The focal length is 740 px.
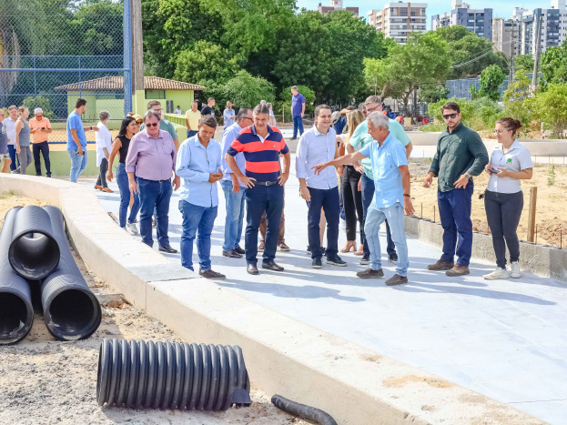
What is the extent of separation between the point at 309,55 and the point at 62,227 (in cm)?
5353

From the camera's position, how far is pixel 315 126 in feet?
27.8

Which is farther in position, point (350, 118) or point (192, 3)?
point (192, 3)

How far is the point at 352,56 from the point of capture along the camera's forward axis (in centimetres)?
6782

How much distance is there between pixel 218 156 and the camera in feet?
25.7

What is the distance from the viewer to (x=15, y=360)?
4.84 meters

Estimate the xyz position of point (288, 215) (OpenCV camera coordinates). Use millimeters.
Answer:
(74, 44, 12033)

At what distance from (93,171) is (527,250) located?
1247 centimetres

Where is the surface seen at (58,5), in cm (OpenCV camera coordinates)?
(-786, -722, 2573)

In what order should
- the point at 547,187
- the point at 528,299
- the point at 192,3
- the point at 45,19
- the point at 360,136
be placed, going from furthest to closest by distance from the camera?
1. the point at 192,3
2. the point at 45,19
3. the point at 547,187
4. the point at 360,136
5. the point at 528,299

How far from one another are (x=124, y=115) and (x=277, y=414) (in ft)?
51.4

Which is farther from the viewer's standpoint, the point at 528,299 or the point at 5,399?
the point at 528,299

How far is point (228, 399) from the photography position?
4.13m

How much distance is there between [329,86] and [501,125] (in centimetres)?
5722

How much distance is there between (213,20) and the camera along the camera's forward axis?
56447 millimetres

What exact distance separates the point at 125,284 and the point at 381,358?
301 cm

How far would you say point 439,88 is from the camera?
68.8 metres

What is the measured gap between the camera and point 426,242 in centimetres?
1001

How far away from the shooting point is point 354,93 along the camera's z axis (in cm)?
6620

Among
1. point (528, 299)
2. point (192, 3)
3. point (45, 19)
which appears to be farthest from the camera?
point (192, 3)

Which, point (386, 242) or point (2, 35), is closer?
point (386, 242)

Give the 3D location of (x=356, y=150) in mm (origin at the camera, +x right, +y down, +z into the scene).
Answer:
(868, -738, 8814)

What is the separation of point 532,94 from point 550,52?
67.1 feet
